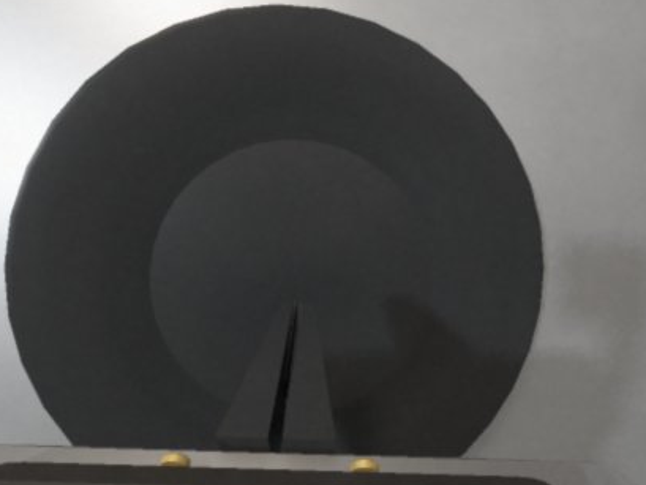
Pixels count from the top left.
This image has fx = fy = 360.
- Distance from the jaw tips to the plate near (x=267, y=212) along the approach axis, in millimeters?
- 65mm in the pointing direction.
- I need the approach-axis distance from the fingertips to the spot at pixel (x=13, y=283). Measure in millimeters.
- The spot at pixel (x=13, y=283) is 26mm ahead.
- Do we move right or left to line up with the plate near (x=267, y=212)?
- The plate near (x=267, y=212)? left.
- Operator question: is the spot at pixel (x=13, y=283) on the right of the gripper?
- no
